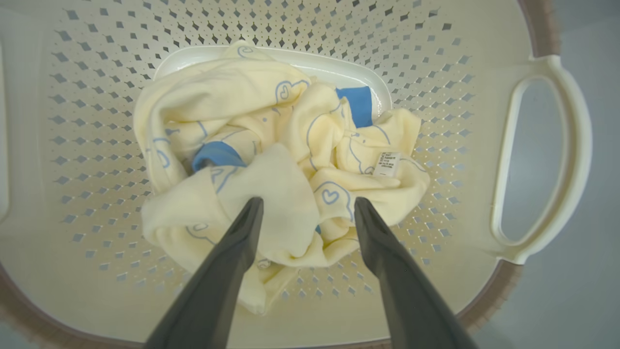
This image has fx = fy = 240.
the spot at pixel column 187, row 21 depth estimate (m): 0.178
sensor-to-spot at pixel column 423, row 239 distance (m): 0.169
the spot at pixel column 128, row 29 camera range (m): 0.166
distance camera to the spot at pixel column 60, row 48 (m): 0.140
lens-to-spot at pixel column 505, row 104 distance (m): 0.132
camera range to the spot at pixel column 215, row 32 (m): 0.190
